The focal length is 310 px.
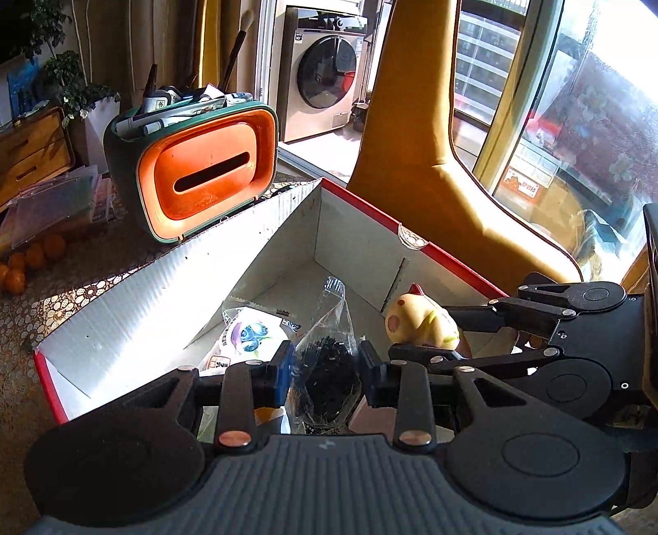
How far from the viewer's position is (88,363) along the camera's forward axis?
168mm

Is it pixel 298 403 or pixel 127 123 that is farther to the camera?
pixel 127 123

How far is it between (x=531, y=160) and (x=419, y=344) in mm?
2071

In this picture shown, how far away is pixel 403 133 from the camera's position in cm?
50.9

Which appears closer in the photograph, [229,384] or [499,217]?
[229,384]

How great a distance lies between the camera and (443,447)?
2.21 inches

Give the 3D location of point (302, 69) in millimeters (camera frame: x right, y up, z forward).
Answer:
(-124, 1102, 1394)

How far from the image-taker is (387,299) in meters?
0.29

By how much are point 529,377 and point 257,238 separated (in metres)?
0.22

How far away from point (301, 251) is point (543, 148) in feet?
6.57

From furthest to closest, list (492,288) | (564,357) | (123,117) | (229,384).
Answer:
(123,117) > (492,288) > (564,357) > (229,384)

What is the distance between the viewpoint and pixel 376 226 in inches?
10.08

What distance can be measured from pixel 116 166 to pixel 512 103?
3.114 feet

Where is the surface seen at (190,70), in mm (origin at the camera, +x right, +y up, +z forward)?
(-615, 930, 1080)

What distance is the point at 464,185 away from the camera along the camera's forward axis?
1.744ft

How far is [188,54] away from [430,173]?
1.25m

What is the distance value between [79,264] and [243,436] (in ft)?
1.27

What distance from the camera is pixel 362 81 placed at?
6.064 ft

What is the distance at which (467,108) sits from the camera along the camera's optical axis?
6.730 ft

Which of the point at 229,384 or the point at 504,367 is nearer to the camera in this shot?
the point at 229,384

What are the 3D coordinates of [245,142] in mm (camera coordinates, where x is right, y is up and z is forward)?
(-93, 153, 328)

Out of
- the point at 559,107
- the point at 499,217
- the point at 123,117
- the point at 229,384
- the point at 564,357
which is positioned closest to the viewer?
the point at 229,384

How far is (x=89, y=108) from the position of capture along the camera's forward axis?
3.069 feet
